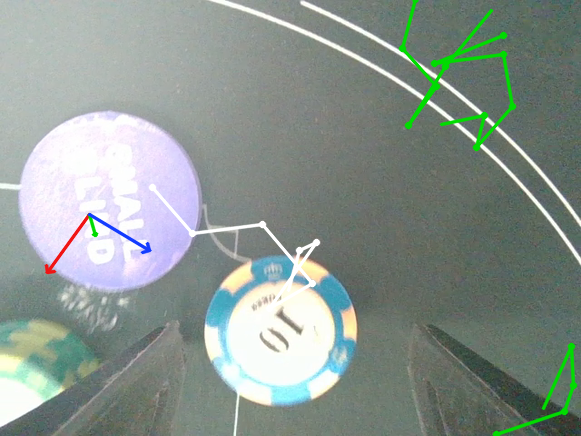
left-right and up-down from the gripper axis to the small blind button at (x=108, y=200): 4.9 cm left; 3.6 cm up
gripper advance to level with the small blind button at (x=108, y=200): 1.2 cm
